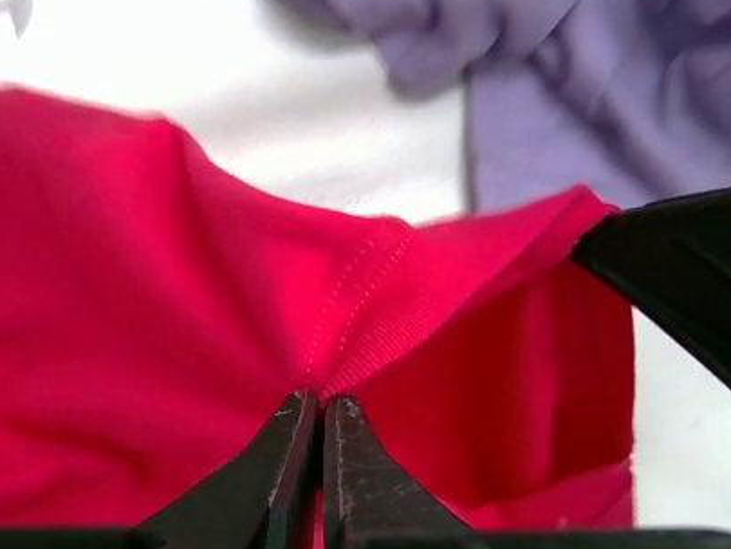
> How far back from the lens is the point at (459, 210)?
37.4 centimetres.
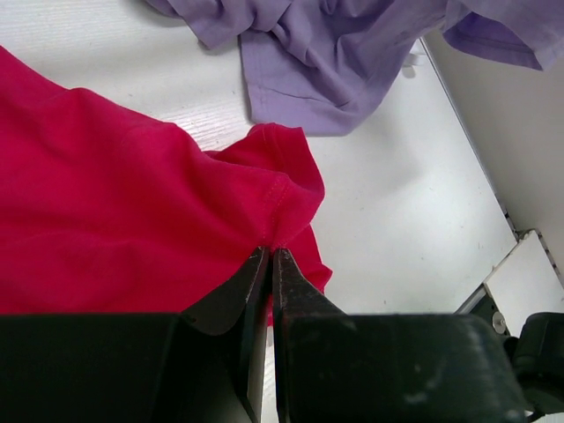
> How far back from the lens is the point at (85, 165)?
25.5 centimetres.
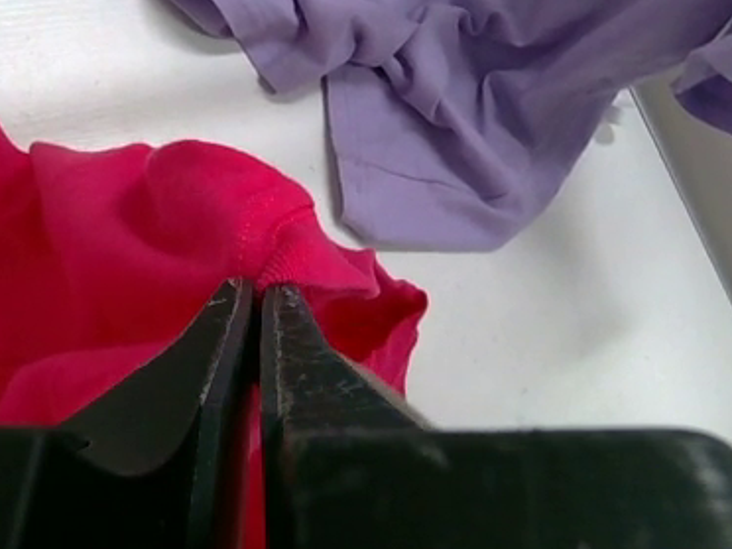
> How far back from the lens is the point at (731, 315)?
67.8 centimetres.
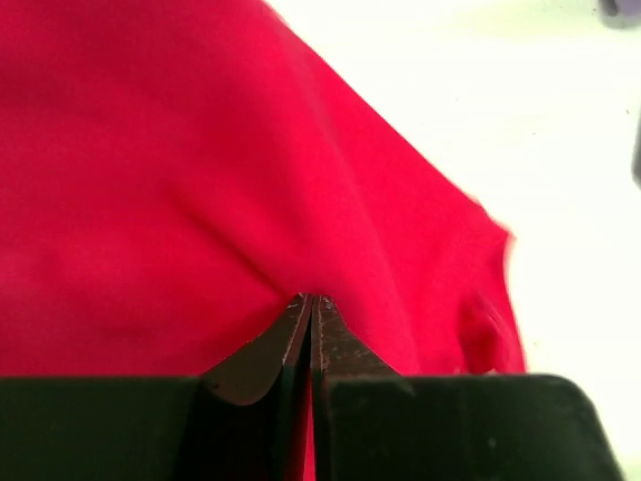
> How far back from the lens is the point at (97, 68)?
15.3 centimetres.
